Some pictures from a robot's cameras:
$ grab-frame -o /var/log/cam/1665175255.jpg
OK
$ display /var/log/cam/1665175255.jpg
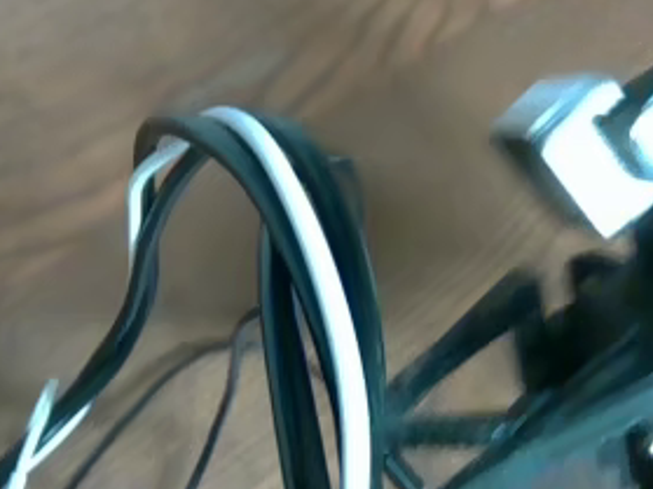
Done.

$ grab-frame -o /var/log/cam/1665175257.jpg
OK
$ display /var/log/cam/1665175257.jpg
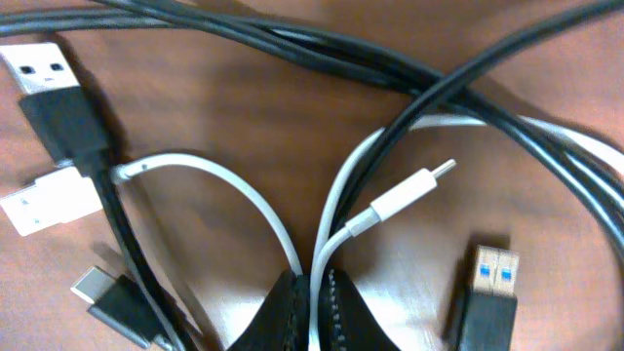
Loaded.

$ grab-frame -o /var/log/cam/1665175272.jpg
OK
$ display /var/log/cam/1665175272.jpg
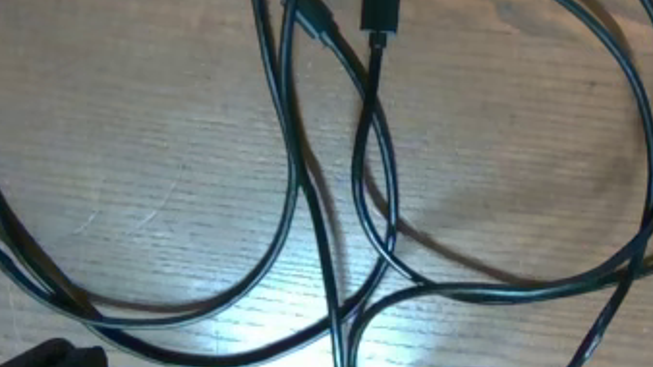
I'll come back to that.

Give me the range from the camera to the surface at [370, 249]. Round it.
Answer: 28 cm, roughly.
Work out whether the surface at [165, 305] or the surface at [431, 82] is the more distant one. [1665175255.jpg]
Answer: That would be the surface at [431, 82].
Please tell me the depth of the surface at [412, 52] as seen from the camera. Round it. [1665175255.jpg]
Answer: Looks like 54 cm.
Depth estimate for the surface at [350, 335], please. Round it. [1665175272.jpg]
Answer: Roughly 29 cm from the viewpoint.
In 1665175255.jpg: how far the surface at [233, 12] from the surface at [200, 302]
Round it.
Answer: I'd say 20 cm.
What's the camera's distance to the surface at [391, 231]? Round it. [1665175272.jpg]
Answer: About 28 cm.
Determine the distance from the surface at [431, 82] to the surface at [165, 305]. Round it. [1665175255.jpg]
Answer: Around 25 cm.
